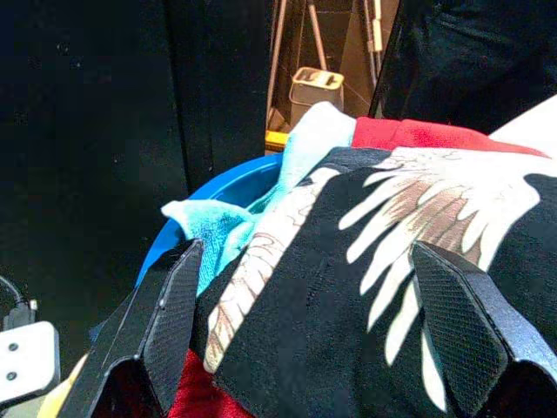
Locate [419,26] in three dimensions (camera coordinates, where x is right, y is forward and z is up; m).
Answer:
(0.261, 0.649, 0.330)

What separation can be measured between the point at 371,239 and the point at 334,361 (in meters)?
0.04

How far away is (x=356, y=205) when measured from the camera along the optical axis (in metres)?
0.14

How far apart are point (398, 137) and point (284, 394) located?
0.19 m

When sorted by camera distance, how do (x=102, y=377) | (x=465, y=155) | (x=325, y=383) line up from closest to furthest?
(x=102, y=377), (x=325, y=383), (x=465, y=155)

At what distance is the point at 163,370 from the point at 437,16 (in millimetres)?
725

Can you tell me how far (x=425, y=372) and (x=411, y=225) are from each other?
0.05 m

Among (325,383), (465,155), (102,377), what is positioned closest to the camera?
(102,377)

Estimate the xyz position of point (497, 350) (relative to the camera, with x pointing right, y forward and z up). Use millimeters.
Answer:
(44, 70, -29)

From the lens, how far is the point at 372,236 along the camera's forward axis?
0.411 feet

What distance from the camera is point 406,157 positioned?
0.571 ft

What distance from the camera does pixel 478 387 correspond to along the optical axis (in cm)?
7.5

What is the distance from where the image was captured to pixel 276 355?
0.10m

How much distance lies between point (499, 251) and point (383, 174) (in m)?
0.05

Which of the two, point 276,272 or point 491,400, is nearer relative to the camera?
point 491,400

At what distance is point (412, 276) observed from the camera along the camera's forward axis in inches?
4.30

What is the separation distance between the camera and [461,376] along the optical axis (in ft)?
0.26

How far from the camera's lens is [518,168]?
0.14 meters

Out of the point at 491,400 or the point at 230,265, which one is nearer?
the point at 491,400

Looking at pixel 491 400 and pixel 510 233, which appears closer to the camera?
pixel 491 400

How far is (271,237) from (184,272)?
1.78 inches

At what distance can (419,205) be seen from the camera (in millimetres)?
129

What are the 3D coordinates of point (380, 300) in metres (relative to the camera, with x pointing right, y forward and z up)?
(0.032, 0.110, -0.030)
